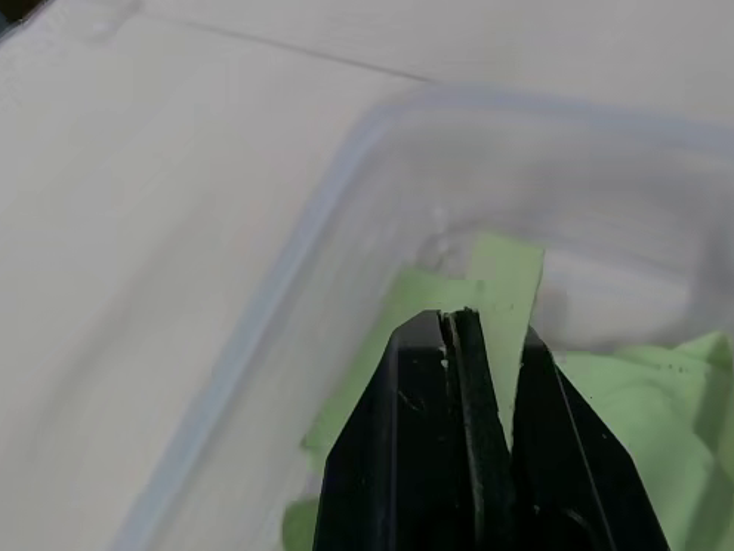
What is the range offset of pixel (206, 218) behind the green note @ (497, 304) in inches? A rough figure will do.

7

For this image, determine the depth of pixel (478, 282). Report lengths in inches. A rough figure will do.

3

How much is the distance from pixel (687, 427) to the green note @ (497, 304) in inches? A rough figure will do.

4

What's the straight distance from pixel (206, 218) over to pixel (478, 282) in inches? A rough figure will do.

8

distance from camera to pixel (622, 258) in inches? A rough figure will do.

8

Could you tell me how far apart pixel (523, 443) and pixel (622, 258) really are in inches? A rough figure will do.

6

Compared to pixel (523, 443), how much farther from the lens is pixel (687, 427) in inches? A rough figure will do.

3

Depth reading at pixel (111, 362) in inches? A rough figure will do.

9

